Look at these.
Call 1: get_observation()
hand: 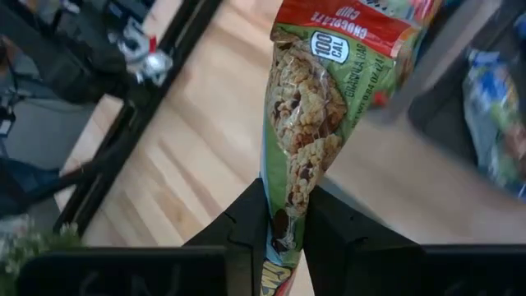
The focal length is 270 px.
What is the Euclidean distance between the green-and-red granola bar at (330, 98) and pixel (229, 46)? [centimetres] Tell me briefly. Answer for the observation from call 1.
39.7 centimetres or so.
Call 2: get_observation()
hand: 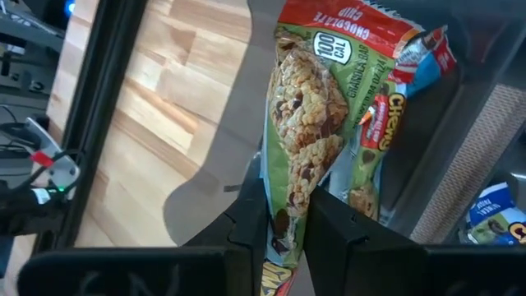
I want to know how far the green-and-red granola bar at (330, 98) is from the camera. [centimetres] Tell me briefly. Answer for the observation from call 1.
Looks like 7.8 centimetres.
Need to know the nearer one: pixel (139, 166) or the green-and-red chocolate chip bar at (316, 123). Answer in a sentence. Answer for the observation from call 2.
The green-and-red chocolate chip bar at (316, 123) is in front.
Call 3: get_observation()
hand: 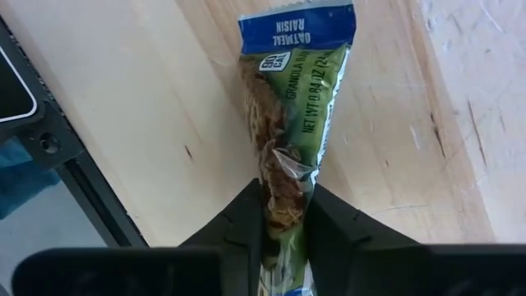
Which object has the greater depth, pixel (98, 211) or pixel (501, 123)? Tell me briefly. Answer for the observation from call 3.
Probably pixel (98, 211).
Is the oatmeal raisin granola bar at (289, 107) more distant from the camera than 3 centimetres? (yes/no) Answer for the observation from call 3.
yes
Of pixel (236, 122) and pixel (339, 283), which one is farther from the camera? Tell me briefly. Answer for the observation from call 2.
Pixel (236, 122), I'd say.
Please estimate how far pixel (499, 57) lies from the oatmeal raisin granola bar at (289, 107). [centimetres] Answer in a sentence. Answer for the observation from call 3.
It comes to 6.9 centimetres.
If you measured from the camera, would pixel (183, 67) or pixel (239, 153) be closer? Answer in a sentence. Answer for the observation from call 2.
The nearer one is pixel (239, 153).
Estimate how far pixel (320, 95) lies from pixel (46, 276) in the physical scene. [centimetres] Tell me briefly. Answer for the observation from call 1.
Somewhere around 7.0 centimetres.
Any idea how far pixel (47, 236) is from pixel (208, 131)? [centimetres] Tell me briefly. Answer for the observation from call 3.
Estimated: 10.1 centimetres.
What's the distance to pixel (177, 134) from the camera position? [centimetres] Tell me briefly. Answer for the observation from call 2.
About 29.9 centimetres.
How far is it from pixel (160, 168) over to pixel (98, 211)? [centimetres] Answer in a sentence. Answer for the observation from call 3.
I'd say 3.9 centimetres.
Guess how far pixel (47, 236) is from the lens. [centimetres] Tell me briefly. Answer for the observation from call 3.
About 12.9 centimetres from the camera.
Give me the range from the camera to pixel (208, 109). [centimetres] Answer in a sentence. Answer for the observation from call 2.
Its depth is about 27.7 centimetres.
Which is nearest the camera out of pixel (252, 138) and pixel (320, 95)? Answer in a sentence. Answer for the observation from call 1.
Pixel (320, 95) is the nearer one.
